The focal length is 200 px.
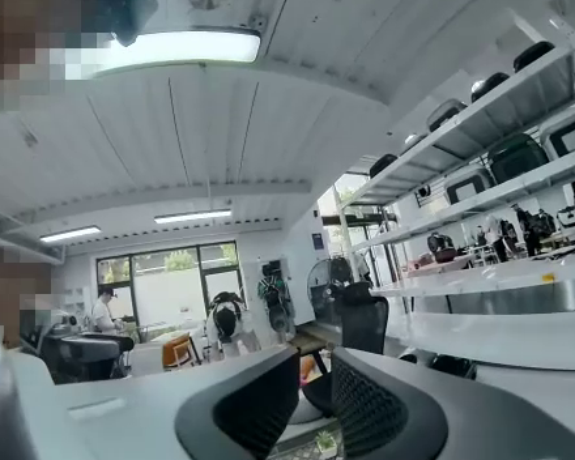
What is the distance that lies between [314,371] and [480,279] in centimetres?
194.3

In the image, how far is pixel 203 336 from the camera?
3.912 metres

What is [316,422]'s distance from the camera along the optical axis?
1202mm

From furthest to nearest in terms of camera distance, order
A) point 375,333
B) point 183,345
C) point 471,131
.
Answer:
point 183,345
point 375,333
point 471,131

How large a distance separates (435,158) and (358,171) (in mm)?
6457

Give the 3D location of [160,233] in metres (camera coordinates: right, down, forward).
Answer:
(-2.855, 0.024, 4.108)

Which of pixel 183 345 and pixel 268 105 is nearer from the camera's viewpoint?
pixel 268 105

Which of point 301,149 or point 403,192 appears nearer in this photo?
point 403,192

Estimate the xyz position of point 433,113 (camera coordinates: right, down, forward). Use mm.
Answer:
(932, -812, 1014)

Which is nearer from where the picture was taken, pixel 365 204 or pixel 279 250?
pixel 365 204

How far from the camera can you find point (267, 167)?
2822 mm

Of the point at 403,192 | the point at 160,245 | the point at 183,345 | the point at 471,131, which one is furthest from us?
the point at 160,245

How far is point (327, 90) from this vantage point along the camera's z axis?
1.478 meters

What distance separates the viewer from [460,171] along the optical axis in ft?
3.043

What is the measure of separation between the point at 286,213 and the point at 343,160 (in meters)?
2.234

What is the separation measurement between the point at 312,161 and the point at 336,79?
4.432 ft

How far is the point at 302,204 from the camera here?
3882mm

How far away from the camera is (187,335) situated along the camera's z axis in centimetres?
254.1

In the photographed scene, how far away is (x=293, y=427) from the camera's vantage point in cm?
120.5

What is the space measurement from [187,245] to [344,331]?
4.174 m

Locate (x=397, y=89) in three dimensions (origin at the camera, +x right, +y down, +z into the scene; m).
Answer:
(1.034, -1.427, 1.569)

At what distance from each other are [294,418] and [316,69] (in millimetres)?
3000

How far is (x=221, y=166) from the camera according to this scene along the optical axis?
259.1cm
